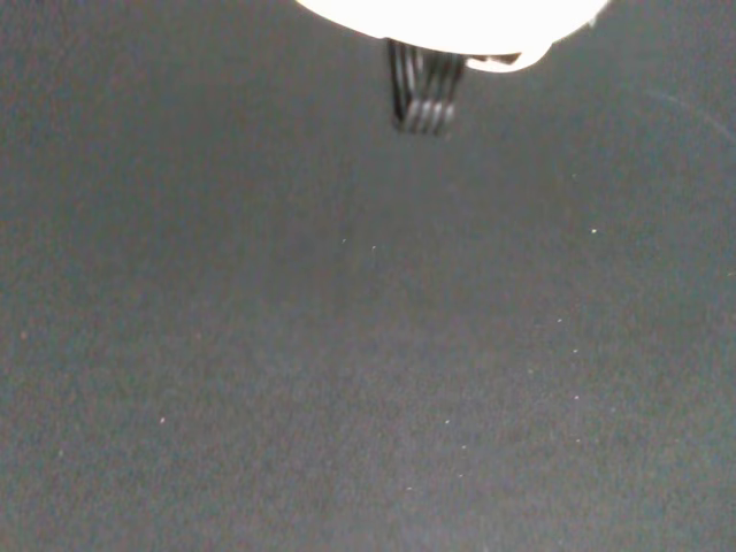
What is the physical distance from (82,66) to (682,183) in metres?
0.240

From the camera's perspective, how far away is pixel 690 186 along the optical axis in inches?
11.30

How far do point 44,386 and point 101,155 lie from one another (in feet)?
0.308

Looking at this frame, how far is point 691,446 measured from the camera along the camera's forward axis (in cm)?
29.5

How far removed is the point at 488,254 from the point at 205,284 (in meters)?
0.114

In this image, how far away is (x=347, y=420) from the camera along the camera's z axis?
287mm

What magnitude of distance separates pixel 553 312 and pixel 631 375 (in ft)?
0.138

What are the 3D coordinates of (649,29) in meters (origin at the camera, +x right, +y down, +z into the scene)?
(0.110, -0.098, 0.280)

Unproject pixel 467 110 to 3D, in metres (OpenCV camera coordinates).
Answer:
(0.038, -0.066, 0.280)

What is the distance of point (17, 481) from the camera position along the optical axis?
282mm

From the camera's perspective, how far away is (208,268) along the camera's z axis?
27.9 cm

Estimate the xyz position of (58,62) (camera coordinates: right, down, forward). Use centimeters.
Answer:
(-11.9, -8.2, 27.0)

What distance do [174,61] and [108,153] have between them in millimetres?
44

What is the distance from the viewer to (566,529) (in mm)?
295

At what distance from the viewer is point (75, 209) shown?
275 millimetres

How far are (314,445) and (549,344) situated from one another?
0.105 meters

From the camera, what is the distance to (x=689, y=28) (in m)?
0.281

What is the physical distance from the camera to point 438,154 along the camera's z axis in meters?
0.281
